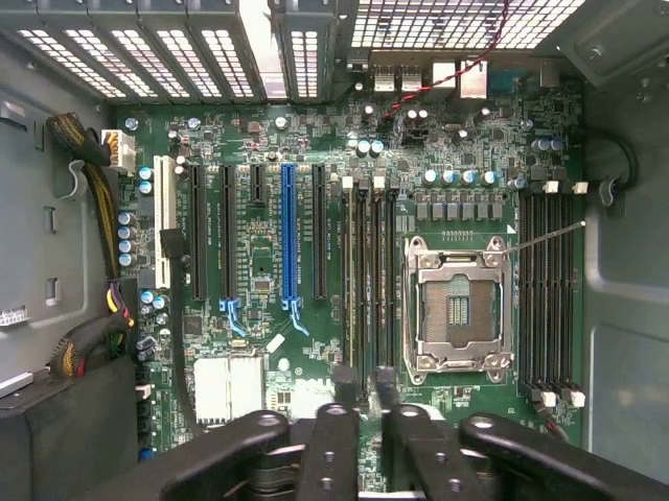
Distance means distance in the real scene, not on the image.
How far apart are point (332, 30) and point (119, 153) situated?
153mm

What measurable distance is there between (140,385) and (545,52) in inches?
13.32

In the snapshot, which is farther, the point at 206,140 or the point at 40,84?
the point at 206,140

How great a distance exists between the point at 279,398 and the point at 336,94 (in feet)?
0.696

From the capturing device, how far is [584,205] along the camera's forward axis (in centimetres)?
29.0

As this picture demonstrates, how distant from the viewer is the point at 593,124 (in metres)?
0.280

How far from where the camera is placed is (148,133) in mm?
276

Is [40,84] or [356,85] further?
[356,85]

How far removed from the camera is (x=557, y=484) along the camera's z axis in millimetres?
82

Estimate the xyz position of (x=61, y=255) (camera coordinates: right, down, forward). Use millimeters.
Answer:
(-152, 0, 228)

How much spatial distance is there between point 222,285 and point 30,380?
114 mm

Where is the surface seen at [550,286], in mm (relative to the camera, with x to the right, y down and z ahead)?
(152, 22, 286)

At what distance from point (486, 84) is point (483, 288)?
0.455 feet

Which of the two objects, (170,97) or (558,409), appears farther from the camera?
(558,409)

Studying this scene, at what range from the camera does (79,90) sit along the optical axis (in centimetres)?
24.3

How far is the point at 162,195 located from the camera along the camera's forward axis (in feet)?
0.866

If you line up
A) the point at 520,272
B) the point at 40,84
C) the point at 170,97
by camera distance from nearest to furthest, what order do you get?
1. the point at 40,84
2. the point at 170,97
3. the point at 520,272

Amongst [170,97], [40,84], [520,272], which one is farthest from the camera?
[520,272]

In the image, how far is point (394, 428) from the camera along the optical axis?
0.337 ft

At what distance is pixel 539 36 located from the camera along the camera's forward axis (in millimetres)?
233

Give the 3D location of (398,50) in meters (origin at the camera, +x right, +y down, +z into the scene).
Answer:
(0.039, -0.124, 0.246)

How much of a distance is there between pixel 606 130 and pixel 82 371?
343 millimetres

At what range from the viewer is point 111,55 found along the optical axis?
205 mm
